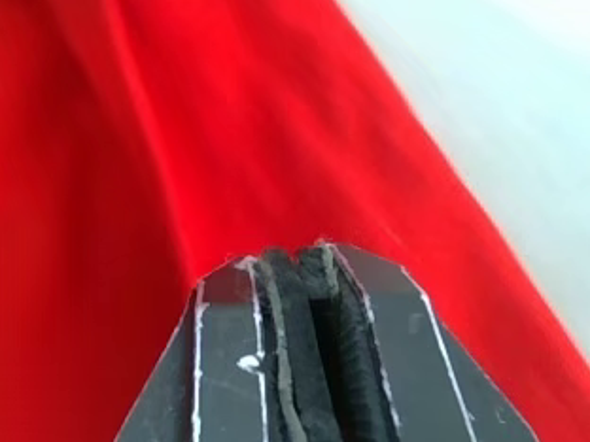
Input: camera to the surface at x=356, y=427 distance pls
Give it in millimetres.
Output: It's about 65 millimetres away.
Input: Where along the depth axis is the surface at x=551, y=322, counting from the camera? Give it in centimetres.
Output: 14.4 centimetres, roughly.
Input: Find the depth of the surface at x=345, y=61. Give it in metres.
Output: Close to 0.168 metres.
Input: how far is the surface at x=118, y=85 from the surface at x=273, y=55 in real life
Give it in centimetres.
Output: The distance is about 3.7 centimetres.
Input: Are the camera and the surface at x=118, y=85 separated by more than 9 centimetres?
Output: yes
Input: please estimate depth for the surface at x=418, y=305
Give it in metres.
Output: Maybe 0.075 metres.
